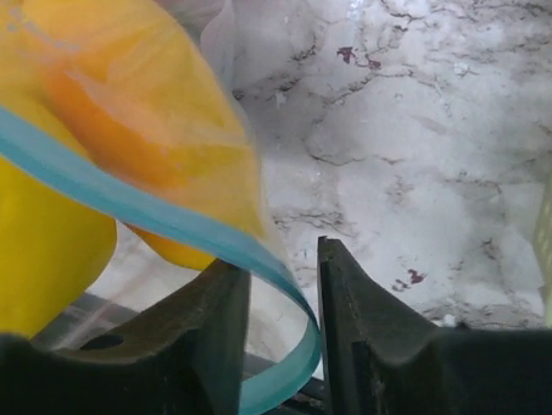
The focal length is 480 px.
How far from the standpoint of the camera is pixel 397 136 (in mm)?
264

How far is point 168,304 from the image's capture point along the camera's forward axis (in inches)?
3.74

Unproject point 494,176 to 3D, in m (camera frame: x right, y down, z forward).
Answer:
(0.119, -0.017, 0.254)

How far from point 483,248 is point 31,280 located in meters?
0.23

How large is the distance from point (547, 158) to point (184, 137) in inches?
7.68

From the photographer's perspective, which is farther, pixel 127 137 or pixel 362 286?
pixel 127 137

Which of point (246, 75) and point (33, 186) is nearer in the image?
point (33, 186)

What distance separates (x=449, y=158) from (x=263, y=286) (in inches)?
5.66

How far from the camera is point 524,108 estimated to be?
0.784 feet

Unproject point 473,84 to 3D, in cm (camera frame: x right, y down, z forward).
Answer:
(10.4, -6.5, 24.4)

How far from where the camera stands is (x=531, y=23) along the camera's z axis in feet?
0.74

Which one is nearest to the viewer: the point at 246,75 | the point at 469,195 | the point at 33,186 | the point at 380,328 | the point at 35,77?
the point at 380,328

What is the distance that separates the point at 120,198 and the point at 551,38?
0.23m

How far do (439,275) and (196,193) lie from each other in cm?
18.2

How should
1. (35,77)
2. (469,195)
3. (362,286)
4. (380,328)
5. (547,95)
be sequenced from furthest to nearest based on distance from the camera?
(469,195) → (547,95) → (35,77) → (362,286) → (380,328)

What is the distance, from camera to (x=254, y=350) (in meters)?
0.34

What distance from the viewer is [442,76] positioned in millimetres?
247

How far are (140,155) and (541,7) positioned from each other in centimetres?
20.6

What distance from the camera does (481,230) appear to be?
264 mm

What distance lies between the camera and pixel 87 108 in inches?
5.72

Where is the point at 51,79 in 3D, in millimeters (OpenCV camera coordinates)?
(-67, -38, 145)

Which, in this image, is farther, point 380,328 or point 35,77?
point 35,77

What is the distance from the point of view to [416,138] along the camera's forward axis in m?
0.26
